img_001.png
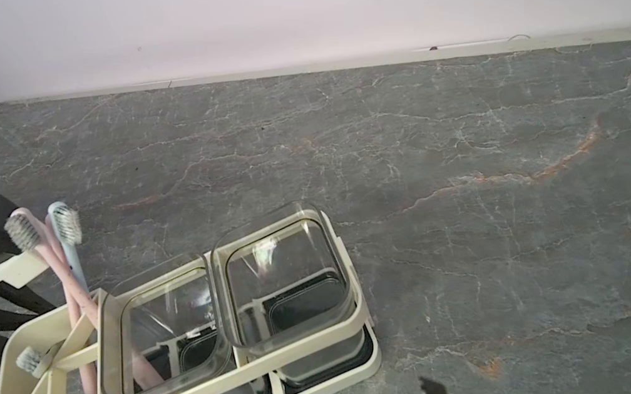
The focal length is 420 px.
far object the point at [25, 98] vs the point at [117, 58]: the point at [25, 98]
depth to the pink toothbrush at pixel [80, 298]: 25.1 centimeters
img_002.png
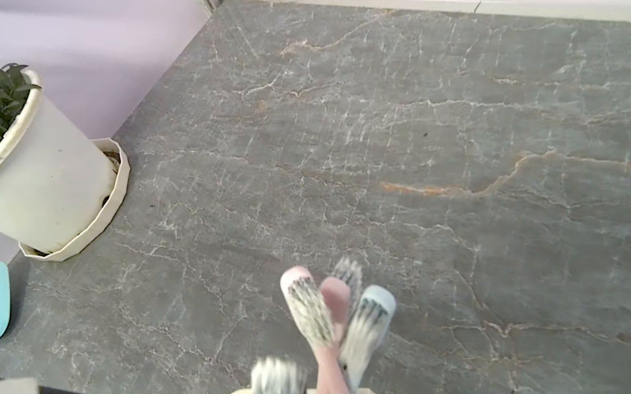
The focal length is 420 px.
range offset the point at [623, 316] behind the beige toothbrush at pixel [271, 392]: 16.9 centimeters
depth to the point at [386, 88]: 41.2 centimeters
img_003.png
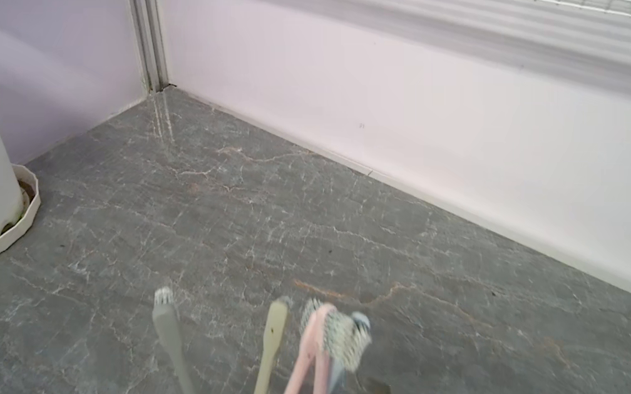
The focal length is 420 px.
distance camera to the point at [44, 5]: 54.1 centimeters
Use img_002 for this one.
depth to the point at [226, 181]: 42.8 centimeters
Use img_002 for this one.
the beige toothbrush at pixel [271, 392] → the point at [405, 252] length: 24.4 centimeters
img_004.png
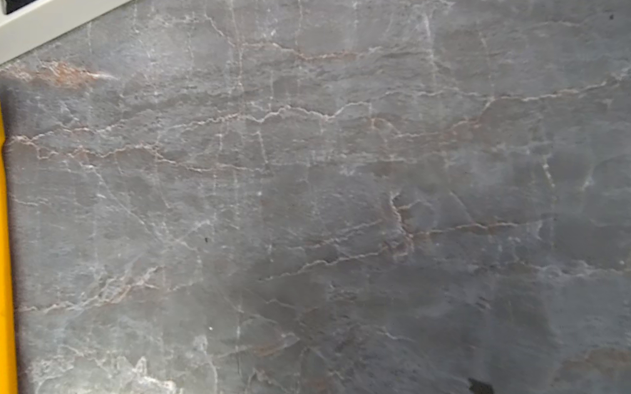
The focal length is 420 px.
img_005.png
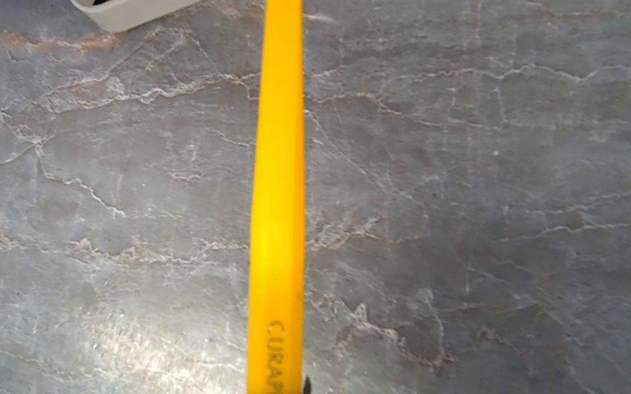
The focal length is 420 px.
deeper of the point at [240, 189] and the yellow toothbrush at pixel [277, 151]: the point at [240, 189]
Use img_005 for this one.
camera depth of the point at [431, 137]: 17.2 centimeters
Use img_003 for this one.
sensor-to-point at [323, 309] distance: 19.1 centimeters
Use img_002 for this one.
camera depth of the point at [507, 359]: 26.4 centimeters
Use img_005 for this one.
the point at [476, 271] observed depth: 16.7 centimeters
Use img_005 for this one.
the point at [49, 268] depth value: 18.4 centimeters
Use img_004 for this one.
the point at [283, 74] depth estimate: 16.9 centimeters
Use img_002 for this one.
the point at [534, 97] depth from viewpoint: 34.9 centimeters
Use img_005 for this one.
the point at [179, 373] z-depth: 17.4 centimeters
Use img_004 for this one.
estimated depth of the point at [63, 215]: 16.7 centimeters
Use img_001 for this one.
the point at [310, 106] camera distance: 48.7 centimeters
